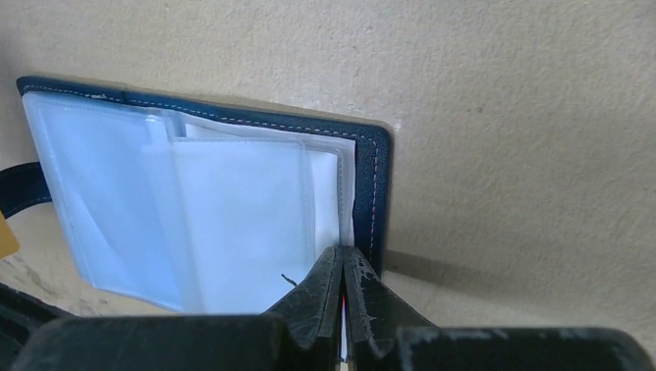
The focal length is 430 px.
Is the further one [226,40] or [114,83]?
[114,83]

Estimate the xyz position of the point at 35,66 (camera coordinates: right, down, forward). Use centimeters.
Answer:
(-12.0, -4.9, 17.9)

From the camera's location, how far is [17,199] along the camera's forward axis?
0.192m

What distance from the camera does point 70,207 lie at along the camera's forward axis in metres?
0.192

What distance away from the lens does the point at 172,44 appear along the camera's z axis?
147 millimetres

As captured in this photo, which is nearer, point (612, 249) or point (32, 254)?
point (612, 249)

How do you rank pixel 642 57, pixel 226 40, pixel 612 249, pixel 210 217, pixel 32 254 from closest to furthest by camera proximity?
pixel 642 57 < pixel 612 249 < pixel 226 40 < pixel 210 217 < pixel 32 254

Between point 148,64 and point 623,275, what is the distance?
0.168 m

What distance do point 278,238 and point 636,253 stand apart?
0.112m

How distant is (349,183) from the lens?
5.41 inches

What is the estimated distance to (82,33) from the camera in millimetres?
161

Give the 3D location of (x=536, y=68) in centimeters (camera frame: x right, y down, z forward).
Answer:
(5.2, -2.9, 10.4)

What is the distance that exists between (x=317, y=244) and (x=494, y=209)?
6.0 cm

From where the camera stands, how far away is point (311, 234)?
0.490 feet

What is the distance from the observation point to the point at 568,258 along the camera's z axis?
4.79 inches

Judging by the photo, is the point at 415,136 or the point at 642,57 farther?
the point at 415,136

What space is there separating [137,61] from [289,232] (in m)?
0.082

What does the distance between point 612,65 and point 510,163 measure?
0.034 m

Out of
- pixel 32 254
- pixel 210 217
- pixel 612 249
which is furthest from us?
pixel 32 254

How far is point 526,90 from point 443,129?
0.95 inches

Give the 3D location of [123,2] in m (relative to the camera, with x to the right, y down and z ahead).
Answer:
(-0.069, -0.062, 0.147)

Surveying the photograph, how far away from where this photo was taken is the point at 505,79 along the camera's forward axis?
0.108m

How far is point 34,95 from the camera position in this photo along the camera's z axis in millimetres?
175
